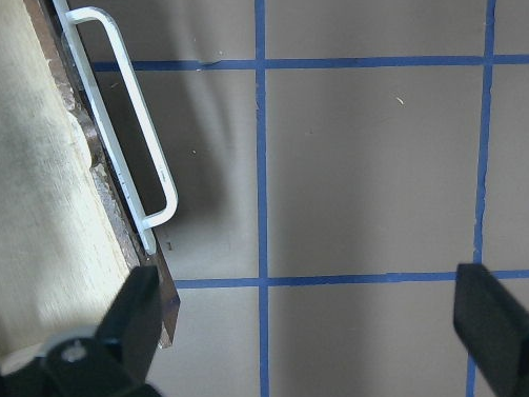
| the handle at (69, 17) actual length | 16.8 centimetres |
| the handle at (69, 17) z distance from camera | 34.7 centimetres |
